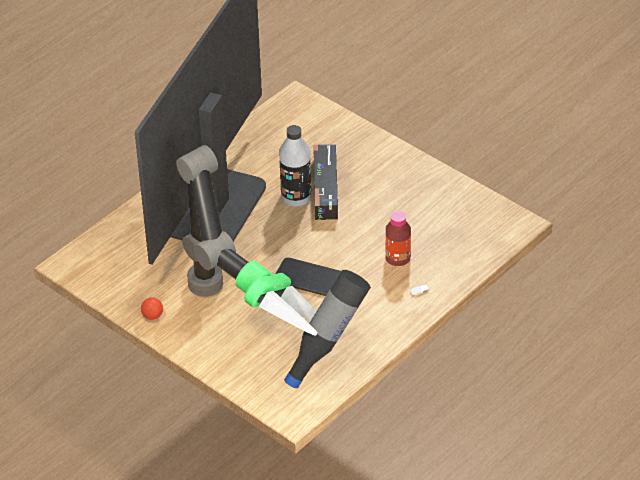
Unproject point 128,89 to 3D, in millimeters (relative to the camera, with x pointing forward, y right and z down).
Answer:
(5518, -506, -398)

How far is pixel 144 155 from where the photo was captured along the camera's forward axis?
3.789m

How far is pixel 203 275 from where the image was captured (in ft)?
13.104

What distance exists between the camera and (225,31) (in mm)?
4025

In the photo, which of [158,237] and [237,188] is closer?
[158,237]

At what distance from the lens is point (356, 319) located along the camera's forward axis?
396.6cm

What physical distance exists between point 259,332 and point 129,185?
1.384 metres

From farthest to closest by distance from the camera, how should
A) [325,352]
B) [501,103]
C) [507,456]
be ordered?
[501,103] → [507,456] → [325,352]

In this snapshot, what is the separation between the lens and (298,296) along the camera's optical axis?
3.772 metres

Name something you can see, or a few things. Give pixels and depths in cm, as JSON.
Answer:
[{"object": "monitor", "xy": [199, 119], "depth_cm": 401.0}]

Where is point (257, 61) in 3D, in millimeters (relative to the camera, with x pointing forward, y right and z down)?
(4242, -127, -363)

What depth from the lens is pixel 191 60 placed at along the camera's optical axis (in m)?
3.893

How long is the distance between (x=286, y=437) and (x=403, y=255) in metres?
0.492

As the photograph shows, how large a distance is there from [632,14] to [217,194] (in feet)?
6.463

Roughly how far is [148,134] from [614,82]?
2045mm

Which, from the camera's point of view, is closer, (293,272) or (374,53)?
(293,272)

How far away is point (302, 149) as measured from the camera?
411.4 cm

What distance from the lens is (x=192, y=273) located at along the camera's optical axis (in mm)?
4015
